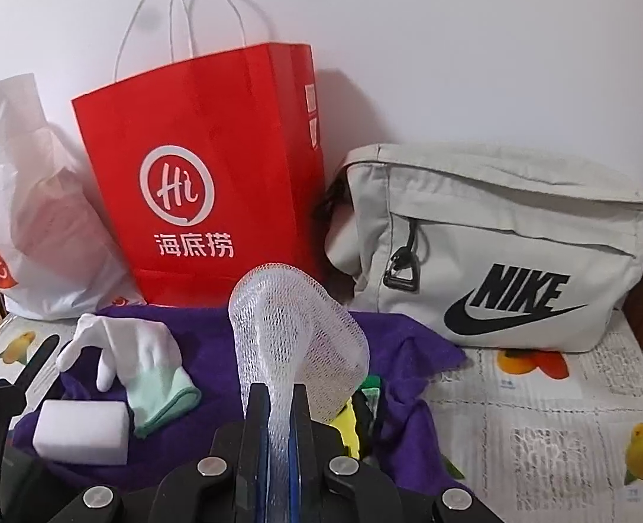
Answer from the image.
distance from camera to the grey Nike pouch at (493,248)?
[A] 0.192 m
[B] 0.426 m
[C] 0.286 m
[C] 0.286 m
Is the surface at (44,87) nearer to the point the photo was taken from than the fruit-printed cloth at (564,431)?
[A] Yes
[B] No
[B] No
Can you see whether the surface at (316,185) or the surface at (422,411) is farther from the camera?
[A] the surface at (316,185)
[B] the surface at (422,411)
[A] the surface at (316,185)
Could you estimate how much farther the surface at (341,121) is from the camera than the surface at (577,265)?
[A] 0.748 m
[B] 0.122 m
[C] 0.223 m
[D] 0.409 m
[B] 0.122 m
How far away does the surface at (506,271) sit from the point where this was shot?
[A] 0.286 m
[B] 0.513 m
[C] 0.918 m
[A] 0.286 m
